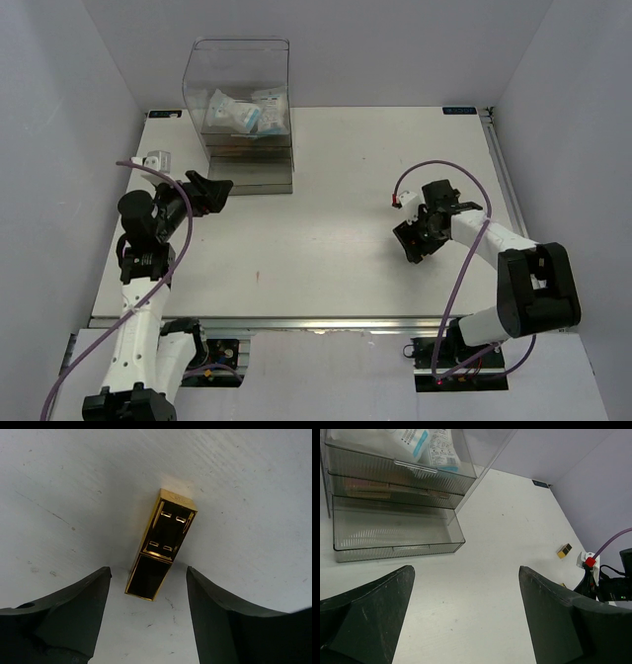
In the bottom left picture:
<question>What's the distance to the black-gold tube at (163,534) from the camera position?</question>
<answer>~116 mm.</answer>
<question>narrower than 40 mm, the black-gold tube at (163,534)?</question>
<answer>Yep.</answer>
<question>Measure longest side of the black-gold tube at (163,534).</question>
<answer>~76 mm.</answer>
